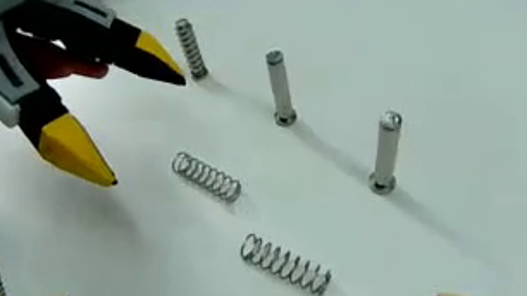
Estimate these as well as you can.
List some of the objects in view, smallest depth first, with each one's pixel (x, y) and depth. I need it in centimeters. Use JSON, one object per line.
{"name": "silver metal pin", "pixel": [383, 181], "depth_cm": 20.6}
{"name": "metal coil spring", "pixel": [217, 183], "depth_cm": 23.4}
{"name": "silver metal pin", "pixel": [285, 114], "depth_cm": 26.1}
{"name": "metal coil spring", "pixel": [185, 33], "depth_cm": 29.2}

